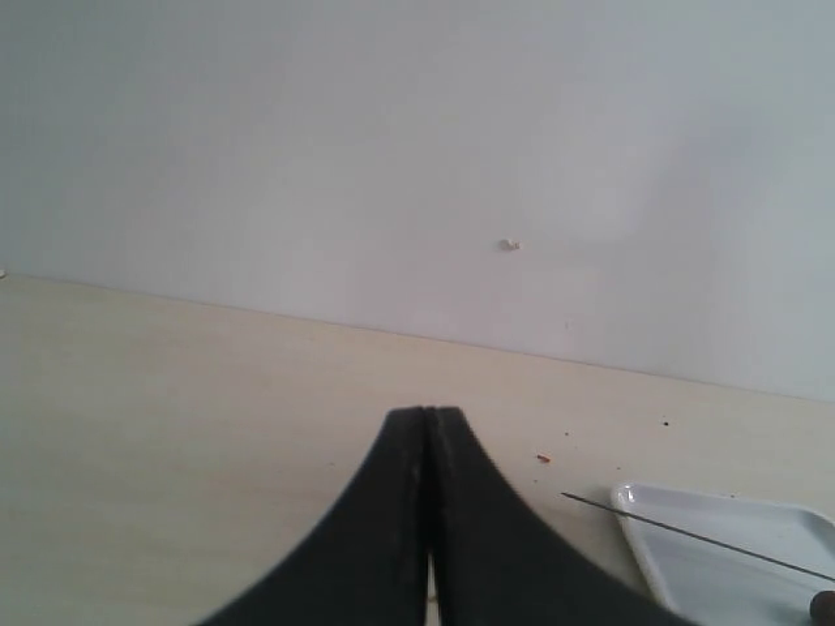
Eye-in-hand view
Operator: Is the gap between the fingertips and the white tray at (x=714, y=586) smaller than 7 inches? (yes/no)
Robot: No.
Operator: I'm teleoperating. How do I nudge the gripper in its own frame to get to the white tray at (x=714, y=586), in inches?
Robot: It's 7.8 inches to the right, 10.6 inches down and 9.2 inches forward in the gripper's frame.
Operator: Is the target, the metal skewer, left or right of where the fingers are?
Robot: Right, as far as I can tell.
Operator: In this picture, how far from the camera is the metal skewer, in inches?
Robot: About 18.8 inches.
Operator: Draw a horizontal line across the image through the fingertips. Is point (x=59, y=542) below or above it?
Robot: Point (x=59, y=542) appears below the fingertips in the image.
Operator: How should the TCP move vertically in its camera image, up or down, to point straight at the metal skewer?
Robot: Go down to aim at the metal skewer.
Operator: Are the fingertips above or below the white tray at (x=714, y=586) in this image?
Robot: The fingertips appear above the white tray at (x=714, y=586) in the image.
